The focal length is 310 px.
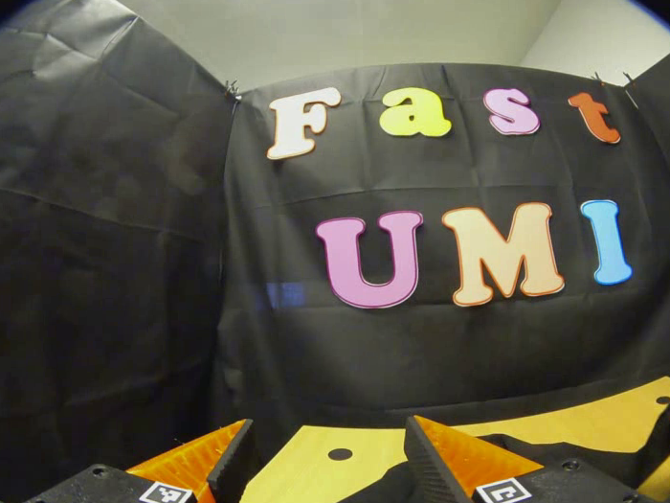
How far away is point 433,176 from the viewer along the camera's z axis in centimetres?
81.9

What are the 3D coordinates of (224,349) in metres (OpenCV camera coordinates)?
(-0.342, 0.337, 0.846)

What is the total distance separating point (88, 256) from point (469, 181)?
3.078 ft

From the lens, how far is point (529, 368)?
65.3cm

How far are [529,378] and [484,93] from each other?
1.034 m

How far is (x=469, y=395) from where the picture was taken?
0.690 meters

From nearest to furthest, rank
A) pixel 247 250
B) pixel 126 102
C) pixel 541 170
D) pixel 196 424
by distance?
pixel 126 102 → pixel 196 424 → pixel 541 170 → pixel 247 250

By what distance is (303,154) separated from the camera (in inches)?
38.02

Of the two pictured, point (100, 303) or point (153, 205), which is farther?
point (153, 205)

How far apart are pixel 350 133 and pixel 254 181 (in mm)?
376

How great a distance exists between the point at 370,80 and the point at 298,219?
0.658 m

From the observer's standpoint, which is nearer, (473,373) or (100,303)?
(100,303)

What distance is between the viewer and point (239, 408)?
79.3cm

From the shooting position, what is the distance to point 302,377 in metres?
0.839

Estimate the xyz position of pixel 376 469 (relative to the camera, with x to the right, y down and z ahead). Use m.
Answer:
(0.079, 0.450, 0.416)

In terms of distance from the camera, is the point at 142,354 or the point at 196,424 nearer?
the point at 142,354

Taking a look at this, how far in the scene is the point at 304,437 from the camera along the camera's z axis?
567 millimetres

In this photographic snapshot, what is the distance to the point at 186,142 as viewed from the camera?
2.538 ft

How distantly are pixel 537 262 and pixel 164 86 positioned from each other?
1172mm

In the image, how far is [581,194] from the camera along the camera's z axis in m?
0.656

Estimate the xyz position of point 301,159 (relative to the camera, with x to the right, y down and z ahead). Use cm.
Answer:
(-10.8, -34.8, 96.4)

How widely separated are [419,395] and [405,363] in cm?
11.6

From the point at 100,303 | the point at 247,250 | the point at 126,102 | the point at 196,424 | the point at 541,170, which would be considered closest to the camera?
the point at 100,303
